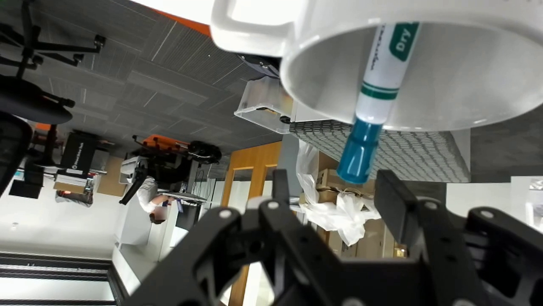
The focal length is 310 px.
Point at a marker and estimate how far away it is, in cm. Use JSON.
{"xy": [395, 39], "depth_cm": 12.7}
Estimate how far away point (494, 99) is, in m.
0.123
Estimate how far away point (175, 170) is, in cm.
524.5
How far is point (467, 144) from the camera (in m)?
1.273
